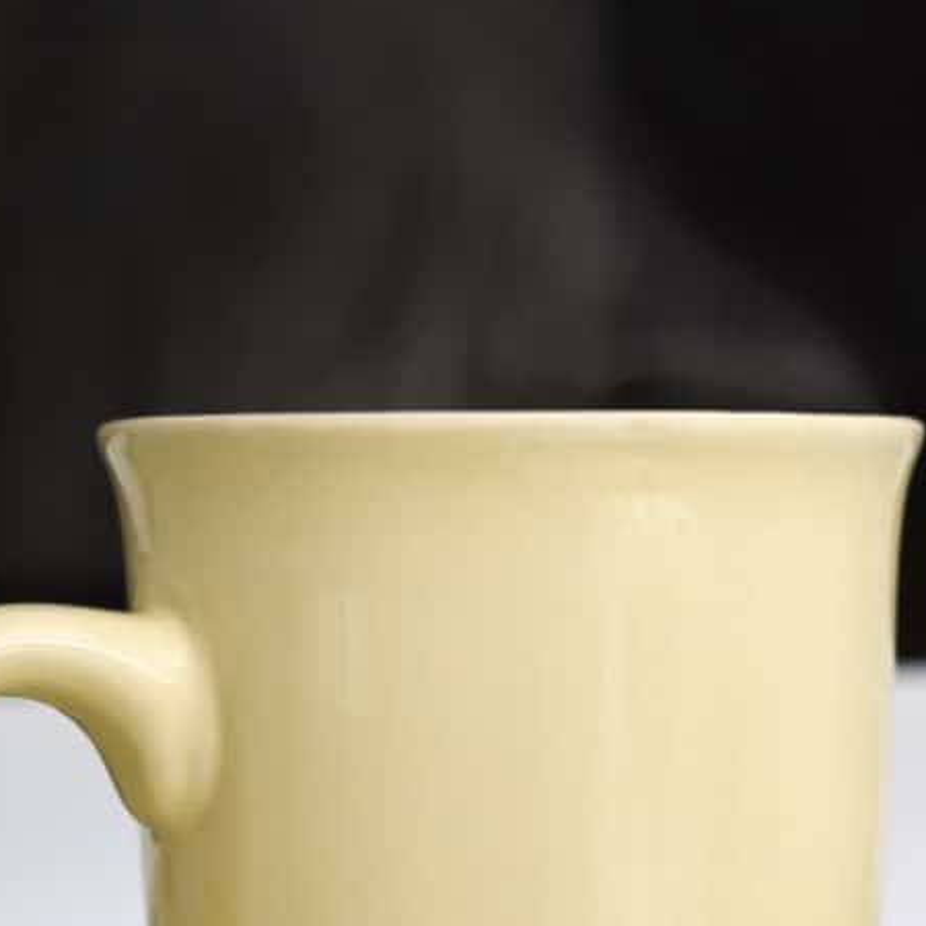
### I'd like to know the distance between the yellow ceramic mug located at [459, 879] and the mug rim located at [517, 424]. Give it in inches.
About 2.0 inches.

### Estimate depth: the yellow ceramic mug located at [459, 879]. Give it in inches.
About 21.7 inches.

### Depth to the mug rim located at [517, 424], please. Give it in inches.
About 21.6 inches.

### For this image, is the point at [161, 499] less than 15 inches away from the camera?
Nope.

